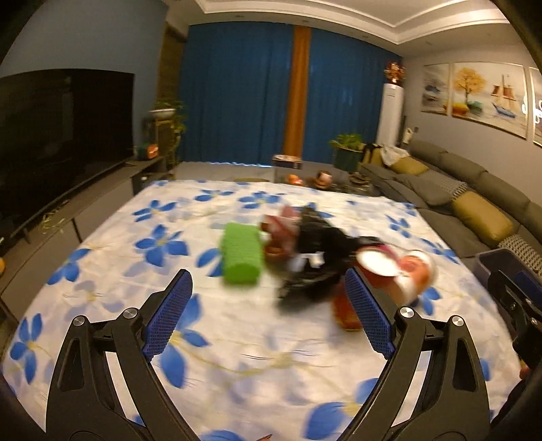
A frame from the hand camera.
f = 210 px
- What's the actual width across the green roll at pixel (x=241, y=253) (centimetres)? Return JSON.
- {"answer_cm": 6}
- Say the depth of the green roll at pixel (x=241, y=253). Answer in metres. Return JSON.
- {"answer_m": 0.27}
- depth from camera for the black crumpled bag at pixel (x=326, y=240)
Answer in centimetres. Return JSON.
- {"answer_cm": 25}
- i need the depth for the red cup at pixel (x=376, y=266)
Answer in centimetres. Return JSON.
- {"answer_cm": 18}
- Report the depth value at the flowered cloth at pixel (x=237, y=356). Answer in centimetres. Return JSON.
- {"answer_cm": 17}
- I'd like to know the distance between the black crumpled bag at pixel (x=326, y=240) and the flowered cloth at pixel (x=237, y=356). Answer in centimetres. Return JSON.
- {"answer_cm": 17}
